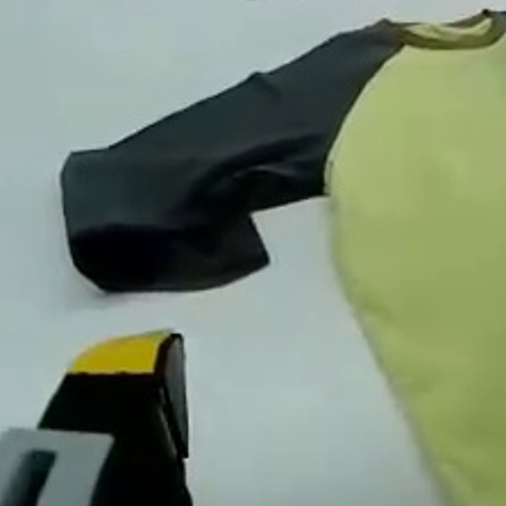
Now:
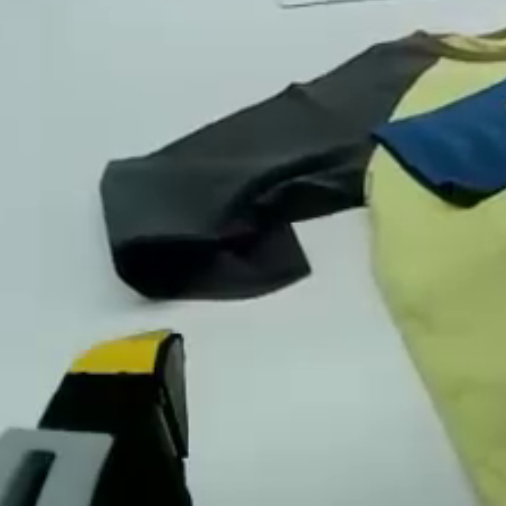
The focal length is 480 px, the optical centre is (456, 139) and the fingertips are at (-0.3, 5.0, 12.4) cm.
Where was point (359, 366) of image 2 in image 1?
[320, 360]
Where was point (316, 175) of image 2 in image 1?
[276, 164]
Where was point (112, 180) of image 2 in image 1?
[72, 172]
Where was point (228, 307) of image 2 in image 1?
[185, 299]
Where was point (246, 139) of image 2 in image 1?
[207, 129]
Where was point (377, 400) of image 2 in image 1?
[341, 396]
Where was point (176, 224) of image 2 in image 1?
[134, 215]
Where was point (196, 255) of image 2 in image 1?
[153, 246]
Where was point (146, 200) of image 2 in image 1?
[105, 192]
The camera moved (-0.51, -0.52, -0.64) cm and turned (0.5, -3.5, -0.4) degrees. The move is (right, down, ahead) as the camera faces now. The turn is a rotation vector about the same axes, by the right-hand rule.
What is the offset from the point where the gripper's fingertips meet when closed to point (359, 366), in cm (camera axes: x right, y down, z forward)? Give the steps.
In image 1: (320, 360)
Lens distortion: too large to triangulate
Depth ≈ 19.8 cm
Right of the camera ≈ -4.4 cm
Down from the camera ≈ 10.4 cm
From the fingertips = (right, down, depth) - fingertips = (-4.4, 10.4, 19.8) - (-0.3, 5.0, 12.4) = (-4.1, 5.4, 7.4) cm
Is that point where the fingertips would close? no
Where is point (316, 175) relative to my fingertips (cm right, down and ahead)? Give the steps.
In image 1: (276, 164)
Lens distortion: small
Corrected for the turn = (276, 164) rotated by (-0.5, 3.5, 0.4) degrees = (308, 167)
Disparity in x = 308 - 316 = -8 px, too small to triangulate
Depth ≈ 28.5 cm
Right of the camera ≈ -8.6 cm
Down from the camera ≈ 2.3 cm
From the fingertips = (right, down, depth) - fingertips = (-8.6, 2.3, 28.5) - (-0.3, 5.0, 12.4) = (-8.3, -2.7, 16.1) cm
Is that point where the fingertips would close? no
